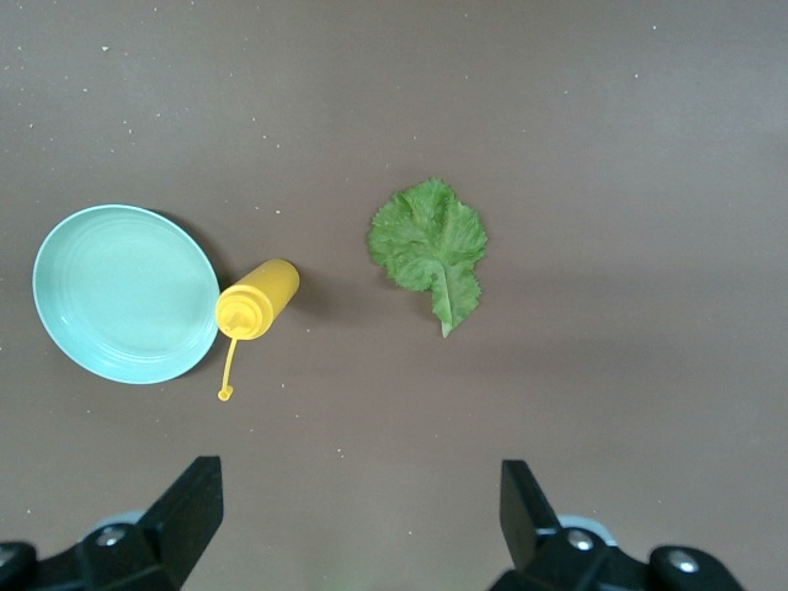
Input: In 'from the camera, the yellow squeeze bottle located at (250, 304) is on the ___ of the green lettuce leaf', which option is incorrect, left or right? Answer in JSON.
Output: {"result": "right"}
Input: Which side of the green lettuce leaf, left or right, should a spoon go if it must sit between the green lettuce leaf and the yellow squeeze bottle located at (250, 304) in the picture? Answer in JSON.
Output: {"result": "left"}
